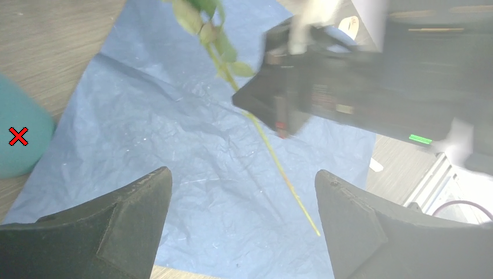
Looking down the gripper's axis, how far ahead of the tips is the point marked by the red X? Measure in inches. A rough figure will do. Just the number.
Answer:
3
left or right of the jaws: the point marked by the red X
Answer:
left
